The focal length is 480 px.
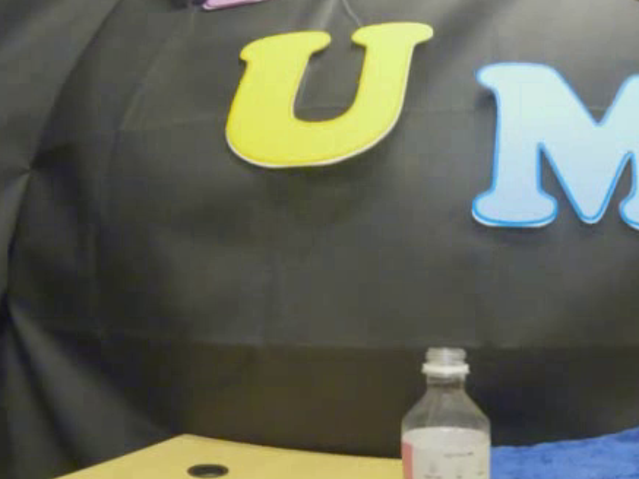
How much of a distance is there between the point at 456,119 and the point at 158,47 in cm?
54.1

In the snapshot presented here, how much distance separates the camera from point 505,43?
47.0 centimetres

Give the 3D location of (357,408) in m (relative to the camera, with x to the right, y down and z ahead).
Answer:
(0.031, 0.189, 0.439)

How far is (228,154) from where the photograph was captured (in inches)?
22.14

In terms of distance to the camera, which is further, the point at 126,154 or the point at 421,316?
the point at 126,154

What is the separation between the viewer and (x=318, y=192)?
51.2 cm

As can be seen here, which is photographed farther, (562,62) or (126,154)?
(126,154)

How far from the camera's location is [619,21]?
0.419 metres

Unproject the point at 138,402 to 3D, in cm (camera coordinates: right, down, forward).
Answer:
(-25.3, 21.6, 54.8)

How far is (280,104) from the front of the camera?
0.545m

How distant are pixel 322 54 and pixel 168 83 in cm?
25.1

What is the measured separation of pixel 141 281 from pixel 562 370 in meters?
0.513

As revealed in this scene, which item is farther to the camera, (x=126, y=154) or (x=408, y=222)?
(x=126, y=154)

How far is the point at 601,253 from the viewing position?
38.9 centimetres

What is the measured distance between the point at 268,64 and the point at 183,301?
341 mm

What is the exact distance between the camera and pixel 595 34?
42.7 cm

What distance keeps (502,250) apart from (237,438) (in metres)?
0.375

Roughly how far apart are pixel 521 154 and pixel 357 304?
0.239 metres

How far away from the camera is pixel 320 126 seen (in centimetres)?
51.1

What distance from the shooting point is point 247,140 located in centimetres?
54.9

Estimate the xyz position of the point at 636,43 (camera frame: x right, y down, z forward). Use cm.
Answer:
(32.4, -27.8, 40.4)
